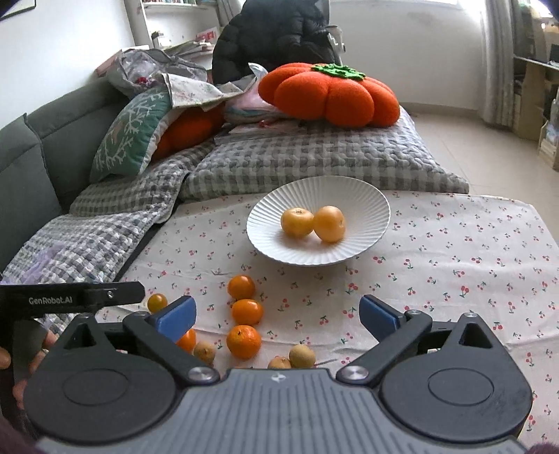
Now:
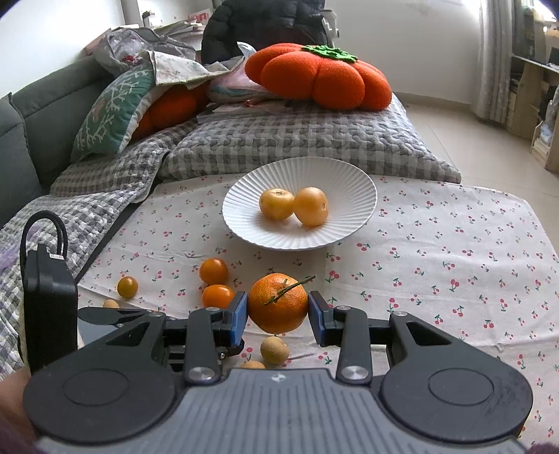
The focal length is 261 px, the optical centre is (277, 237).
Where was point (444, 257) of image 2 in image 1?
[454, 266]
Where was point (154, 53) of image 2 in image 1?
[168, 76]
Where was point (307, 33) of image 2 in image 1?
[315, 51]
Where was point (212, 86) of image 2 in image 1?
[226, 107]
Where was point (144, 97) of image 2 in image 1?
[161, 119]
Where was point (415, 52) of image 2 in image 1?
[419, 61]
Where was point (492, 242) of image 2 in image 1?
[499, 248]
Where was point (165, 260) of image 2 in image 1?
[193, 278]
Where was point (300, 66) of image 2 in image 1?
[312, 86]
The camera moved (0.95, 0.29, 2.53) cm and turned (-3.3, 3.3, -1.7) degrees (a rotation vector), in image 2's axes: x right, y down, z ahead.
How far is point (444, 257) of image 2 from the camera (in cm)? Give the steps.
In image 1: (454, 266)
Lens distortion: too large to triangulate
Depth ≈ 28.5 cm
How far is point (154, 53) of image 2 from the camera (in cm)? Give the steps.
In image 1: (168, 76)
Lens distortion: too large to triangulate
Depth ≈ 54.7 cm
